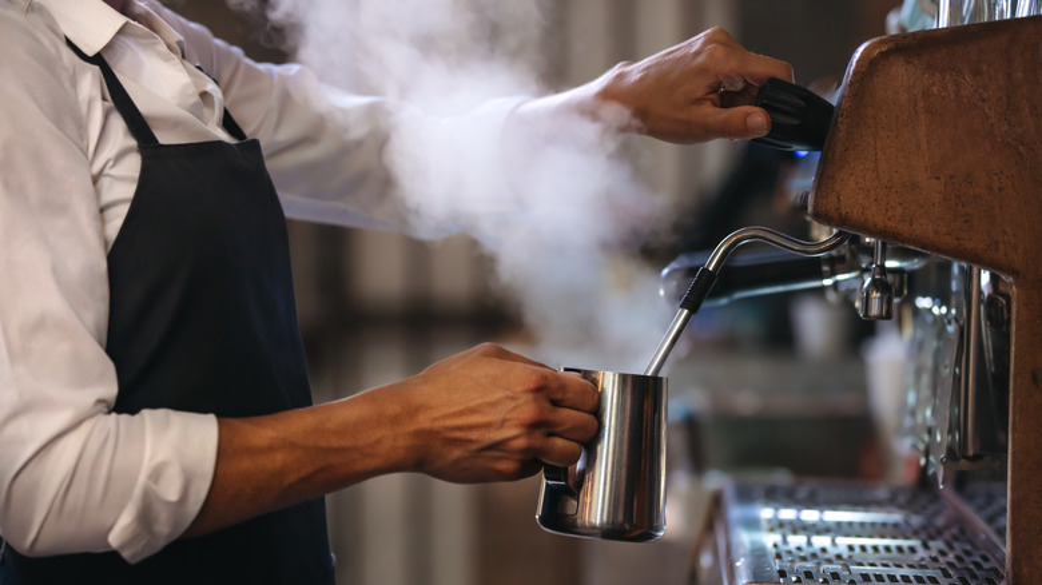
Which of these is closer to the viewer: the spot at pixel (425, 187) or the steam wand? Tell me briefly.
Looks like the steam wand.
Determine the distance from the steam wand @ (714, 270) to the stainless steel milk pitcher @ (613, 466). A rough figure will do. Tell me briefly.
~14 centimeters
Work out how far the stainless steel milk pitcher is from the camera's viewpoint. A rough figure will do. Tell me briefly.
Close to 71 centimeters.
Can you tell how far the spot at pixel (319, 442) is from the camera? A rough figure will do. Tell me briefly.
Somewhere near 69 centimeters.
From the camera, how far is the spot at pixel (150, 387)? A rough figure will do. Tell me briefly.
75 centimeters from the camera.
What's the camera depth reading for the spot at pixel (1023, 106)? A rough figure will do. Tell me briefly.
Approximately 68 centimeters.
